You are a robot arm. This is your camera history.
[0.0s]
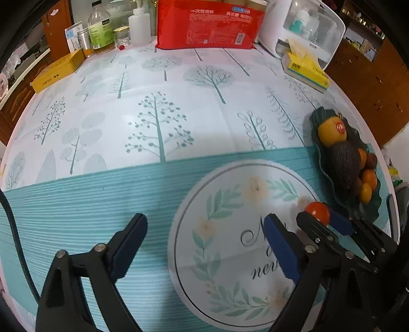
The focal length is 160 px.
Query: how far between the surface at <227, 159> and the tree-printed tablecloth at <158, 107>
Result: 12.2 centimeters
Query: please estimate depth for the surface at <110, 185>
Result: 15.1 centimeters
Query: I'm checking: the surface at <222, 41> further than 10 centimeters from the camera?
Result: Yes
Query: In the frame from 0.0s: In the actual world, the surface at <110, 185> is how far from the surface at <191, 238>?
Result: 10.5 centimeters
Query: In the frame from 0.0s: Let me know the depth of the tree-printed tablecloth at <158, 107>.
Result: 20.5 centimeters
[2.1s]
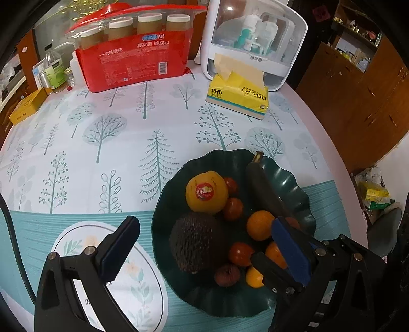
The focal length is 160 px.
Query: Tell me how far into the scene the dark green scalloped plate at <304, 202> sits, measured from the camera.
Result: 21.5 centimeters
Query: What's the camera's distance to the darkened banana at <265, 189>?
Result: 20.4 centimeters
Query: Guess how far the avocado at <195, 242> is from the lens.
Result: 13.7 centimeters
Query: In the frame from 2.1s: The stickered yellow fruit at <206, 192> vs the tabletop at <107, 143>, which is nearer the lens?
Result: The stickered yellow fruit
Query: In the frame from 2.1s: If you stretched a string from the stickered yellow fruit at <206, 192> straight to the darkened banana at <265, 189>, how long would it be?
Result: 9.0 centimeters
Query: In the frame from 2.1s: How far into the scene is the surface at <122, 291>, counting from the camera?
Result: 14.2 centimeters
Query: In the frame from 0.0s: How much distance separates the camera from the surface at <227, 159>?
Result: 18.1 centimeters
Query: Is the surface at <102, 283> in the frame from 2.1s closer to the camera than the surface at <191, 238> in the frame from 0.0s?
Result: Yes
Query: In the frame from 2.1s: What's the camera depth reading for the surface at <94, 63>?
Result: 22.8 centimeters
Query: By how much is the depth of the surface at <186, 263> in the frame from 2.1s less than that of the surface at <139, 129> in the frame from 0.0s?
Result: 4.7 centimeters
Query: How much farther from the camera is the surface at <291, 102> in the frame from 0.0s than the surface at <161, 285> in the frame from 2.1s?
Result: 9.7 centimeters
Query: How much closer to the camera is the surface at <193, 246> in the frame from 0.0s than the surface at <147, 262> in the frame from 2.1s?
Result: 3.2 centimeters
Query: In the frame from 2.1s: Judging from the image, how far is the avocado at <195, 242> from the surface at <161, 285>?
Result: 9.5 centimeters
